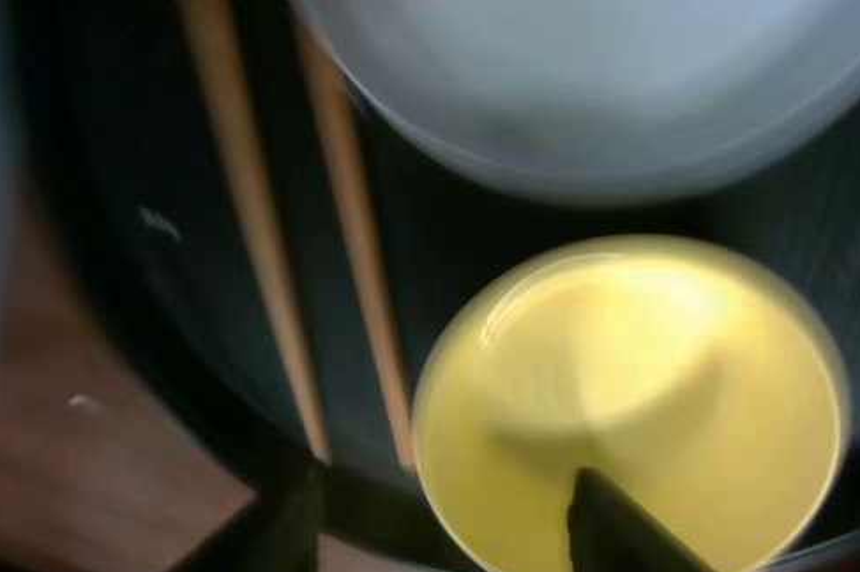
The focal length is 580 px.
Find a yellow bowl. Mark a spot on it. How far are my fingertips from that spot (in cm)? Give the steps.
Where the fingertips would meet: pixel (439, 495), depth ≈ 9.5 cm
Yellow bowl: pixel (634, 362), depth ≈ 20.5 cm
Ahead = object depth - fingertip depth = 20.5 - 9.5 = 11.0 cm
Right of the fingertips ≈ 7.0 cm
Down from the fingertips ≈ -0.7 cm
Distance = √(ahead² + right² + down²) = √(11.0² + 7.0² + (-0.7)²) = 13.1 cm
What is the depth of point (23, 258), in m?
0.221
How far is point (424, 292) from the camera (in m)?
0.207
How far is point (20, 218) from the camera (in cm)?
21.5
